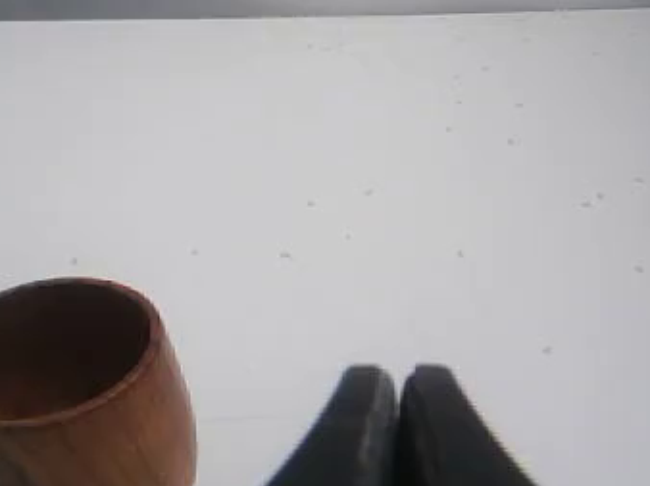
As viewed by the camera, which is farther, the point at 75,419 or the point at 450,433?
the point at 75,419

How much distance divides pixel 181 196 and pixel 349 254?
0.10 meters

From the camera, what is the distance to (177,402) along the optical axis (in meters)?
0.29

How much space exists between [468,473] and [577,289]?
341 millimetres

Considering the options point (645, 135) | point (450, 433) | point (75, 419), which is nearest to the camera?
point (450, 433)

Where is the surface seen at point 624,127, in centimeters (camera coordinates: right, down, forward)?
(17.3, -6.7, 53.7)

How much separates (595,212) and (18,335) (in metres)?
0.28

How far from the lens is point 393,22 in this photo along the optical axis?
67.4 cm

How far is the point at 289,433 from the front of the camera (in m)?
0.35

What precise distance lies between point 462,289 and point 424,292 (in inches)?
0.69

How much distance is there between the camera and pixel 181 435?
292 mm

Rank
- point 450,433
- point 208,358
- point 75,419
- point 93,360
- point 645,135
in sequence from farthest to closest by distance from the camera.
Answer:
point 645,135 → point 208,358 → point 93,360 → point 75,419 → point 450,433

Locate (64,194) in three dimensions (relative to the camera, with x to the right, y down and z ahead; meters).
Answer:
(-0.133, -0.025, 0.497)

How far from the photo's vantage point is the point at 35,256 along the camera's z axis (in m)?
0.45

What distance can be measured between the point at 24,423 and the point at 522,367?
200 millimetres

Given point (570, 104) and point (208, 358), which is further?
point (570, 104)

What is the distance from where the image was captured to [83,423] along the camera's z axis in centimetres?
25.7

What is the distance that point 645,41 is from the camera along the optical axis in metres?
0.63

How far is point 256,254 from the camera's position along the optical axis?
447 mm

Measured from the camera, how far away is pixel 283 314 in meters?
0.41

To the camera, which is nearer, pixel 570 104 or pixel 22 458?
pixel 22 458

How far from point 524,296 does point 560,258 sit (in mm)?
36

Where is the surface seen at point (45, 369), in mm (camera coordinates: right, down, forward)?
(-91, 41, 318)
